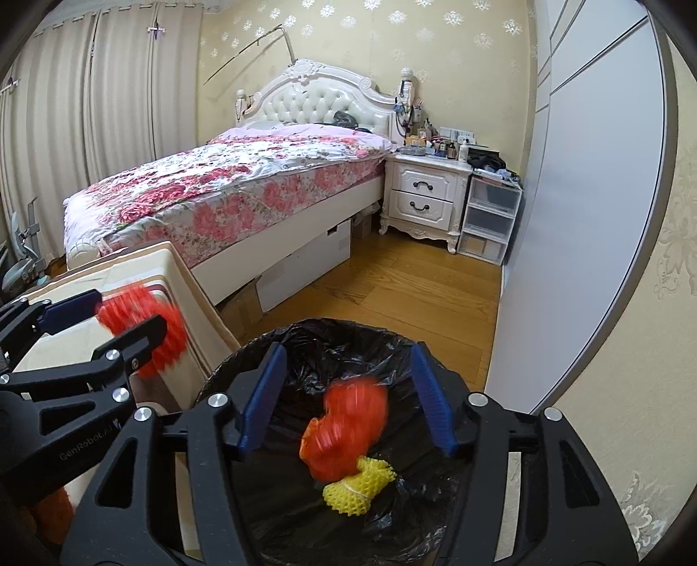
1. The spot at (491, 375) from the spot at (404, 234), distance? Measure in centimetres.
123.1 centimetres
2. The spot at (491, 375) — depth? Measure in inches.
33.0 inches
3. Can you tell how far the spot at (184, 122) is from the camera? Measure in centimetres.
227.9 centimetres
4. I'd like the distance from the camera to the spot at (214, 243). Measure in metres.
0.751 metres
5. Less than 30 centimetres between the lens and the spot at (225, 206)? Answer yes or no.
no
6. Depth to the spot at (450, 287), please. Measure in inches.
53.8 inches
